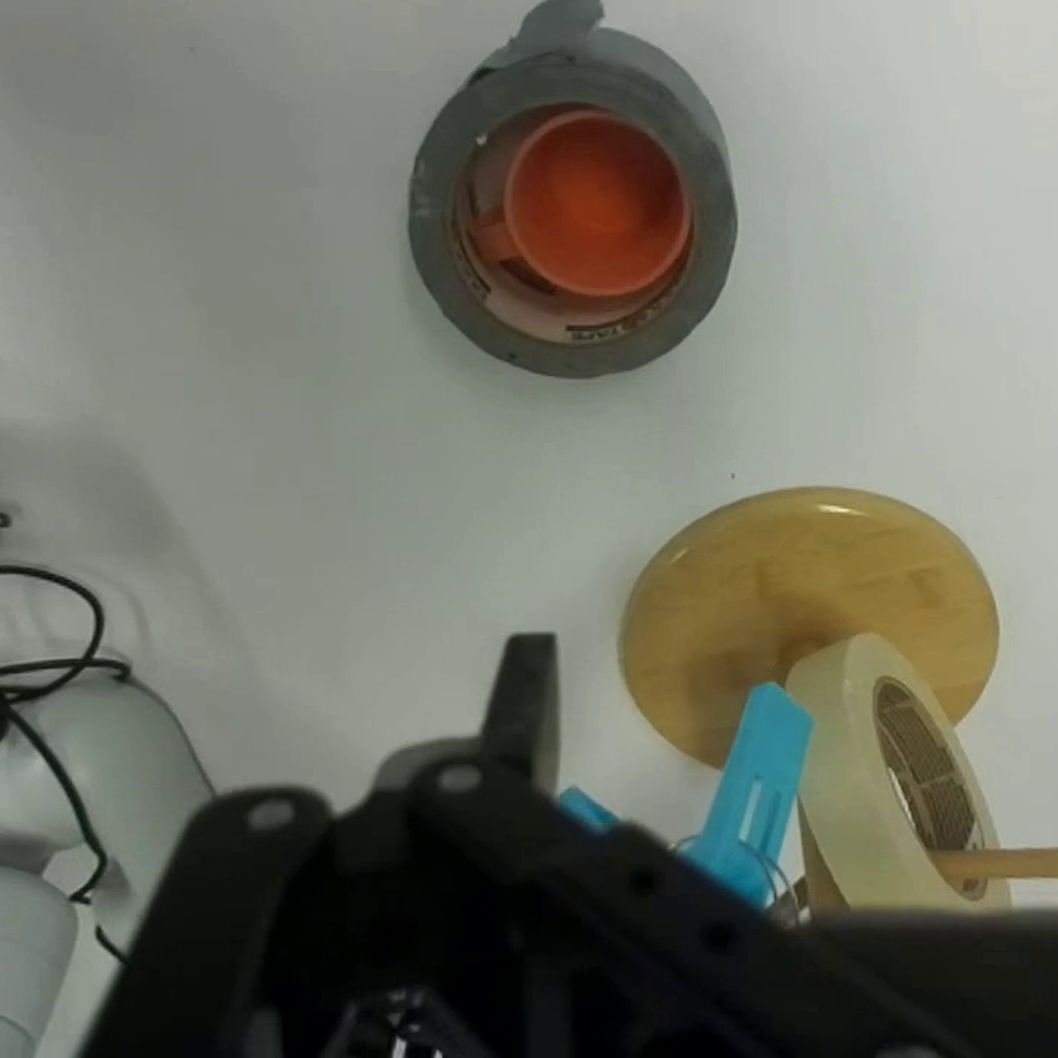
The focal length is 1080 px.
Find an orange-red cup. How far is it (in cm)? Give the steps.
Location: (588, 222)
Endpoints: (510, 165), (679, 256)
Size in pixels = √((679 - 510)² + (256 - 165)²) = 192 px
Actual size ≈ 5.8 cm
Depth = focal length × actual size / size in pixels = 1080 × 5.8 / 192 = 32.6 cm
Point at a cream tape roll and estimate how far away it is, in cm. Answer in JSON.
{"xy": [895, 805], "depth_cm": 33.4}
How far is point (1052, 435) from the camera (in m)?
0.421
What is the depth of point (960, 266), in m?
0.385
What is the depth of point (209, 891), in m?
0.097
